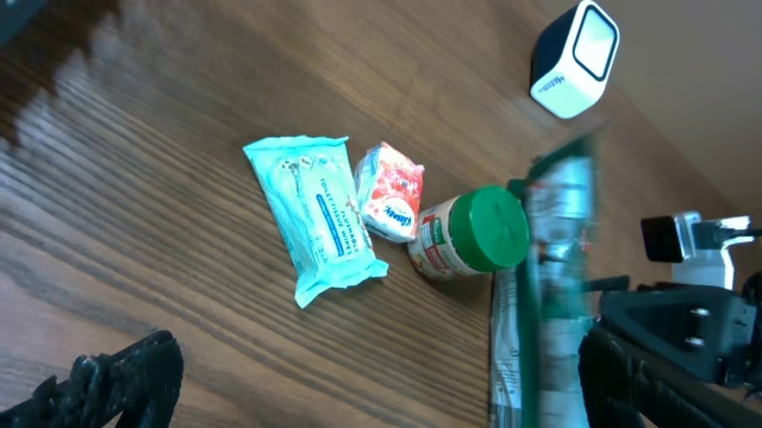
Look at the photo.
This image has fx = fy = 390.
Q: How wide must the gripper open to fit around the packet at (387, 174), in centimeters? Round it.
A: About 5 centimeters.
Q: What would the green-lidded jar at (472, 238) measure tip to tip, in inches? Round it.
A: Probably 4 inches.
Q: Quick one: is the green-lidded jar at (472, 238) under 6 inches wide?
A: yes
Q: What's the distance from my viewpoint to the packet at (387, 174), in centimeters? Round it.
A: Around 32 centimeters.
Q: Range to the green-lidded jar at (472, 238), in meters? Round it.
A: It's 0.28 meters away.
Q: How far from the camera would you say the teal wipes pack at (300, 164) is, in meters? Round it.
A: Close to 0.28 meters.
